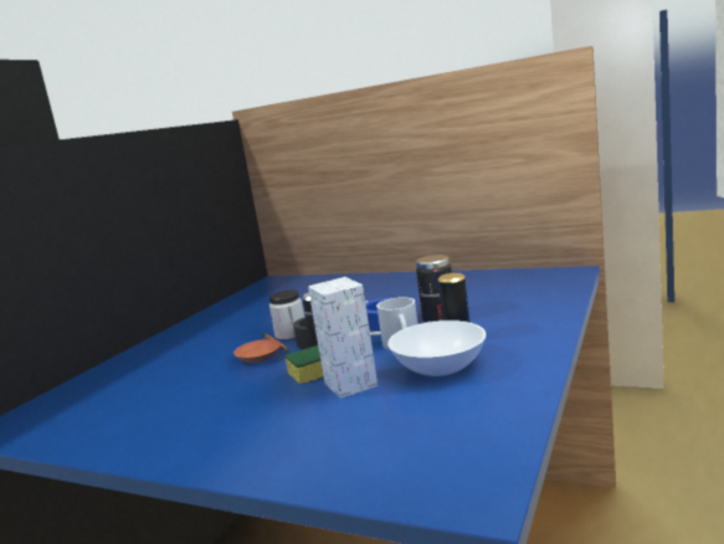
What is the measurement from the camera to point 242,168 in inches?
76.57

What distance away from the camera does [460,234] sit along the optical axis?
1.736 meters

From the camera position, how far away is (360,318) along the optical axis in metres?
1.052

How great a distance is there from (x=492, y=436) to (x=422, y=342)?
338 millimetres

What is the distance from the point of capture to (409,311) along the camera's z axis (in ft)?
4.023

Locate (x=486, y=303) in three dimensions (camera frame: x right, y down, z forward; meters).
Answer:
(0.290, 0.074, 1.443)

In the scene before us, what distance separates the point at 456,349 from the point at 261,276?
100.3cm

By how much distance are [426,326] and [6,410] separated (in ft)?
2.804

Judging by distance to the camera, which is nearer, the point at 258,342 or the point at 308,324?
the point at 308,324

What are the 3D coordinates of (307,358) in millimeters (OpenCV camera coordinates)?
(-103, 163, 1162)

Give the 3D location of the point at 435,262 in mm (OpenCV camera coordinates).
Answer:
(156, -20, 1316)

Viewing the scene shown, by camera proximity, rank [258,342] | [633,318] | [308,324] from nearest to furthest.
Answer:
[308,324] → [258,342] → [633,318]

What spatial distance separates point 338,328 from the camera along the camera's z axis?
1.038 metres

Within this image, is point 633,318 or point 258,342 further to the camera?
point 633,318

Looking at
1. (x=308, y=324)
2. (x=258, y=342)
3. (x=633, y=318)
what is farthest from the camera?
(x=633, y=318)

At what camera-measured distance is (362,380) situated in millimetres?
1073

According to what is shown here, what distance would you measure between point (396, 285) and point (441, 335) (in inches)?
20.91

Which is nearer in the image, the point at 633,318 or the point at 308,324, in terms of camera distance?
the point at 308,324

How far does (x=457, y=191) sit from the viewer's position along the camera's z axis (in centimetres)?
170.5

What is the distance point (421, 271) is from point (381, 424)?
457mm

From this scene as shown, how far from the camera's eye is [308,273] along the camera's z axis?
6.513ft

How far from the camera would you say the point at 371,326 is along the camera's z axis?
1352 millimetres

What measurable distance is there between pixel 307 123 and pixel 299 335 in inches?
30.71
